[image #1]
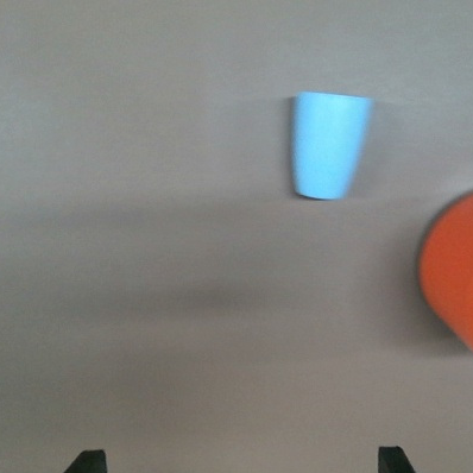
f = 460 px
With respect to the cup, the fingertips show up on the left side of the frame.
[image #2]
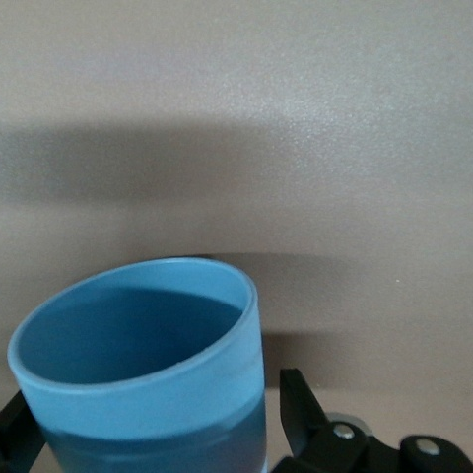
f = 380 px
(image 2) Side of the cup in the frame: left.
